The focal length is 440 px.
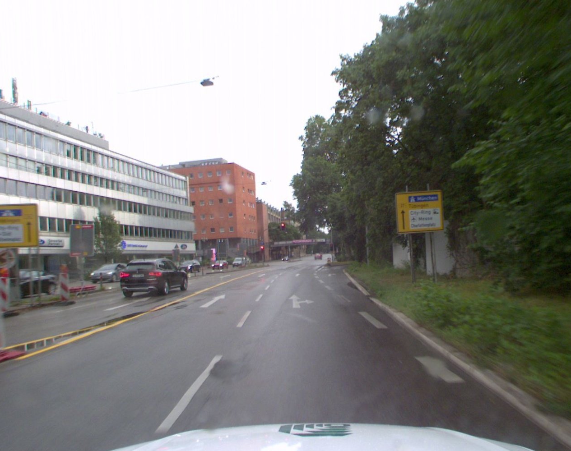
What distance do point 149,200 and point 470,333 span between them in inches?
2710

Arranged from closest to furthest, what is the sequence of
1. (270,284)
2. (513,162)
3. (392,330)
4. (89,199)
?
(513,162), (392,330), (270,284), (89,199)

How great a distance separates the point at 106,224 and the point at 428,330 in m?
52.3

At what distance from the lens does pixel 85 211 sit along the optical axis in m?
56.7

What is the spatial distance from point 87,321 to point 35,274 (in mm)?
5984

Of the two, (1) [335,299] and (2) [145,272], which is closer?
(1) [335,299]

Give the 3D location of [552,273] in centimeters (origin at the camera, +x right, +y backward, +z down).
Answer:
(653, -1030, 115)

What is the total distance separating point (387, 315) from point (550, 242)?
427 cm

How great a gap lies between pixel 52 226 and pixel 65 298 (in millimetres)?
2730

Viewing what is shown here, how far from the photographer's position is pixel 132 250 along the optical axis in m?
64.9

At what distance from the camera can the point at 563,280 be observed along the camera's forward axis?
370 inches

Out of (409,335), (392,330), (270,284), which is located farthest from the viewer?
(270,284)

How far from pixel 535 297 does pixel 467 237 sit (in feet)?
26.0

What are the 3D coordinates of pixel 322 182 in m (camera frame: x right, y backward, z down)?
(6.57, -78.23, -7.40)

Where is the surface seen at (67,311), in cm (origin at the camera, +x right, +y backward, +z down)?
(-691, -1411, 272)

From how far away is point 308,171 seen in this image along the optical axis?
252ft

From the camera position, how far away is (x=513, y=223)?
992 cm

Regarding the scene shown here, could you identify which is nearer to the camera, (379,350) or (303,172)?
(379,350)

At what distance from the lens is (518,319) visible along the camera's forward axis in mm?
5357

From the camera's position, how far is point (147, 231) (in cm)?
7823

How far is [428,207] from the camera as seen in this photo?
16.0 m

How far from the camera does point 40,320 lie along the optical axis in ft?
39.1
